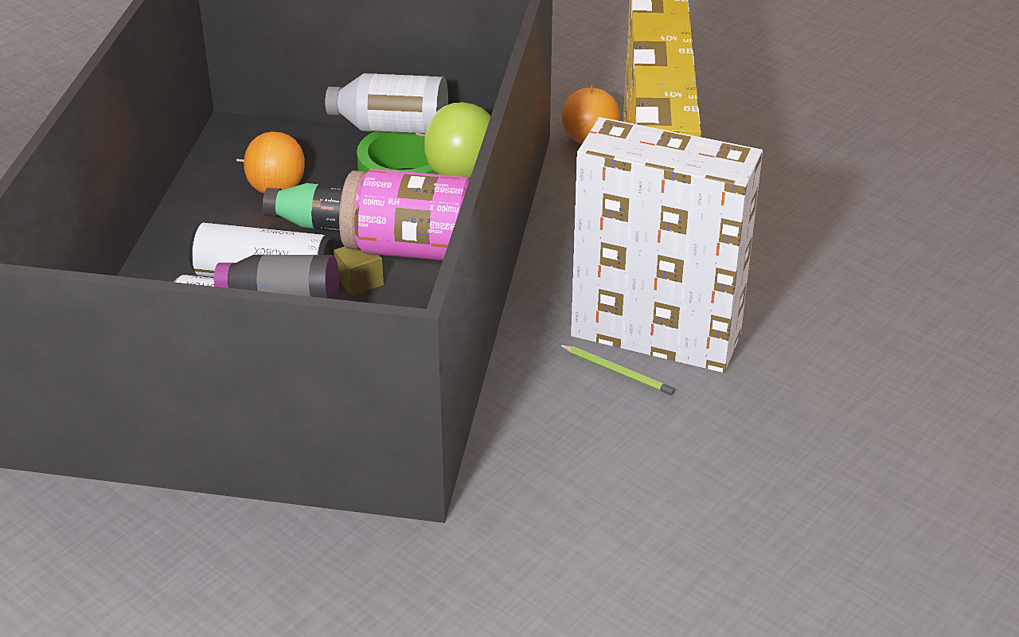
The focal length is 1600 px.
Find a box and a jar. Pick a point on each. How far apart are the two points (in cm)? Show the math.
Box: at (662, 242), depth ≈ 142.1 cm
Jar: at (400, 212), depth ≈ 150.6 cm
Gap in the image plane ≈ 24.2 cm
Depth gap = 150.6 − 142.1 = 8.5 cm
Distance = √(gap in the image plane² + depth gap²) = √(24.2² + 8.5²) = 25.6 cm
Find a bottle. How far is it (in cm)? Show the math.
Position in the image: (282, 275)
Edges: (215, 265), (338, 277)
Apparent size = √((338 − 215)² + (277 − 265)²) = 124 px
True size ≈ 11.2 cm
Depth = focal length × true size / apparent size = 1600 × 11.2 / 124 = 144.5 cm
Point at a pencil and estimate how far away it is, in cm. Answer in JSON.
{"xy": [620, 369], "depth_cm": 148.1}
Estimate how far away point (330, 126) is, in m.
1.813
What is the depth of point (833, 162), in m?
1.762
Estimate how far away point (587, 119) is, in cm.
174.8
